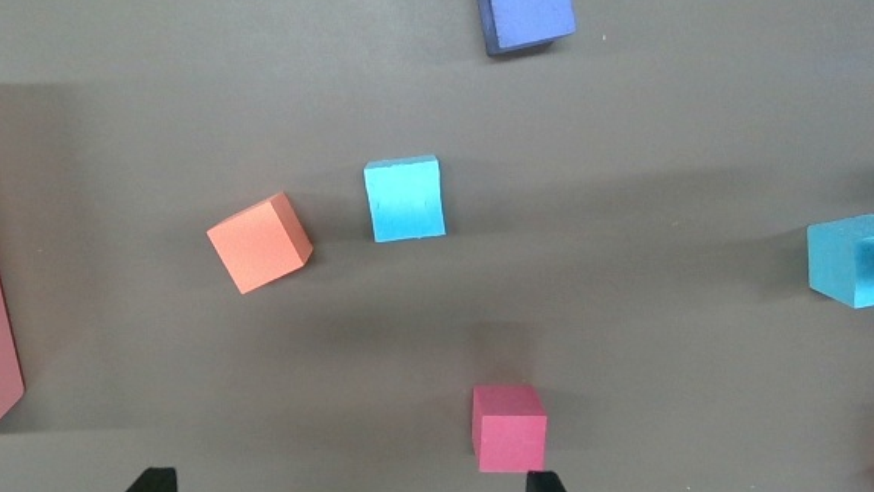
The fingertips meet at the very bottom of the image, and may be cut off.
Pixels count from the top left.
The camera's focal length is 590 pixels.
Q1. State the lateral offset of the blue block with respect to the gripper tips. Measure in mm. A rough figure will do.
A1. 19 mm to the right

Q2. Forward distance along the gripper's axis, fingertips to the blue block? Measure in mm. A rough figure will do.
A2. around 318 mm

